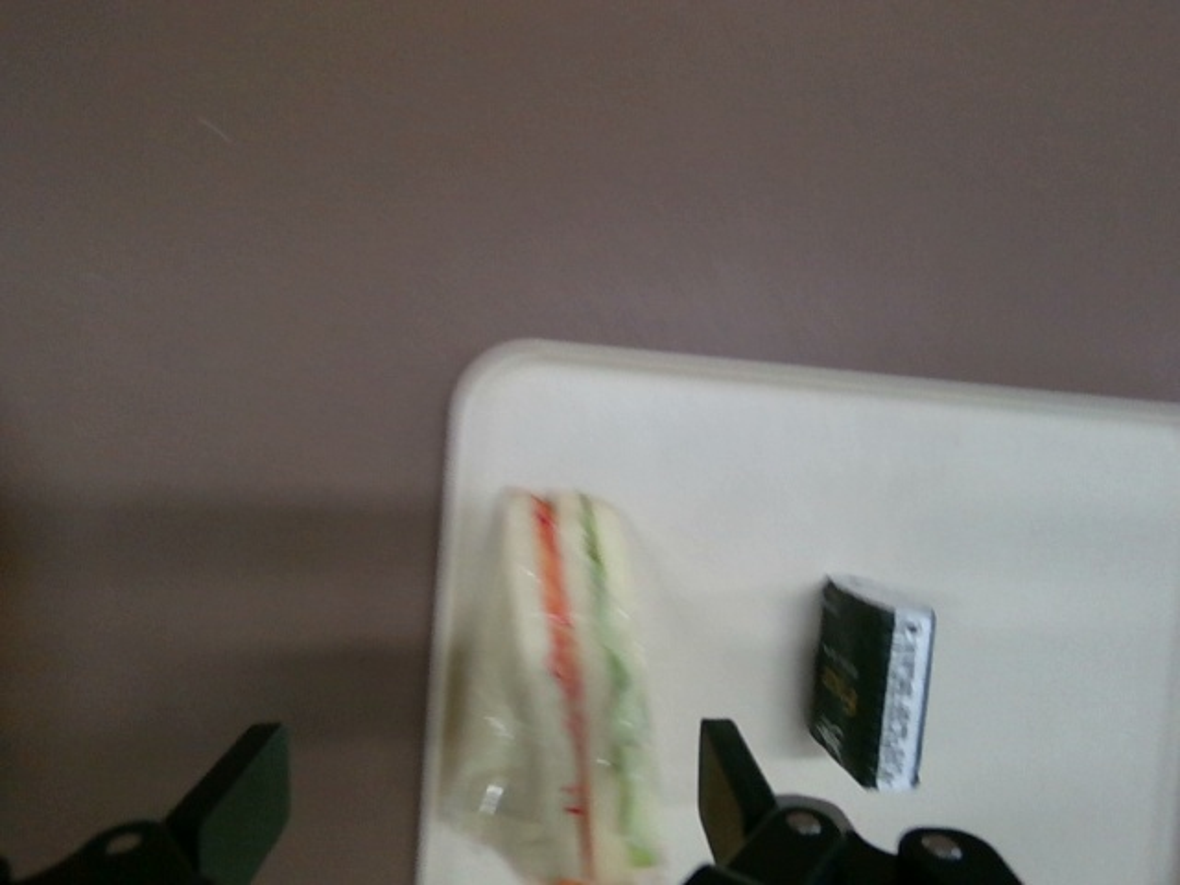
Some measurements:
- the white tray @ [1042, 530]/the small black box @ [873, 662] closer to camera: The small black box
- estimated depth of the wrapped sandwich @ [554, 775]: 26.3 cm
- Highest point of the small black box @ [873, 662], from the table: 6.5 cm
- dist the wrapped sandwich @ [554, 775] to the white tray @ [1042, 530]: 25.1 cm
